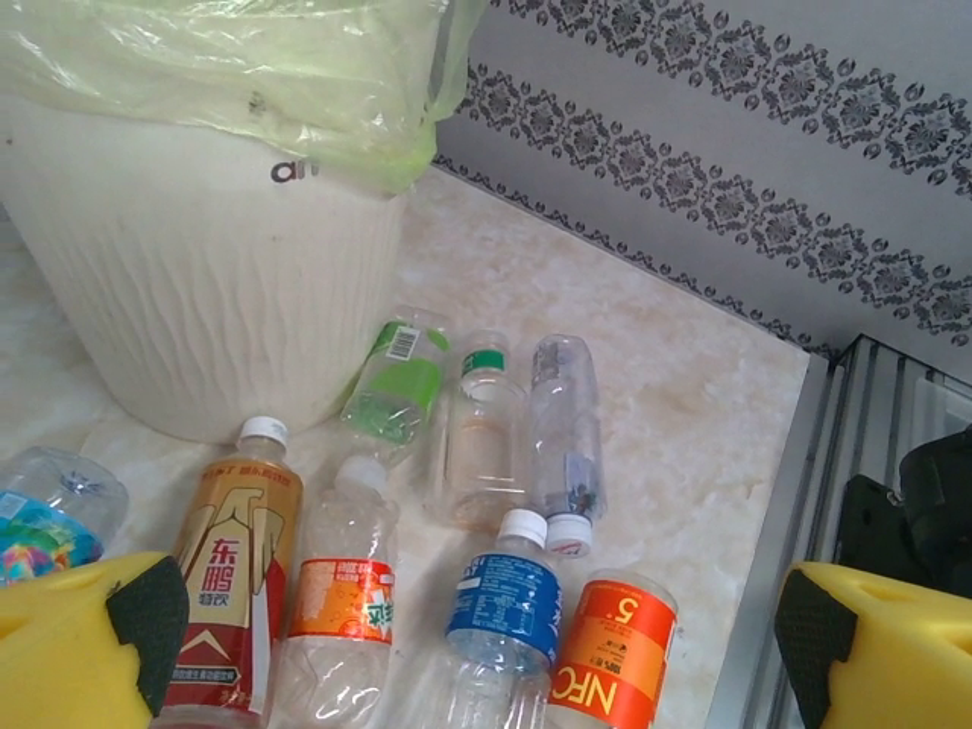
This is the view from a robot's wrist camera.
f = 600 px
Projected onto the approach axis, the distance from the fingertips to the gold-and-red bottle at [234, 547] comes to 17.5 cm.
Projected onto the approach axis, the distance from the fingertips to the orange NFC bottle at [609, 675] comes to 14.4 cm.
To aim the arm at the orange NFC bottle at [609, 675], jog it 6.9 cm right and 21.2 cm down.
The left/right gap between the gripper fingers and the gold-and-red bottle at [234, 547] measures 13.2 cm left.
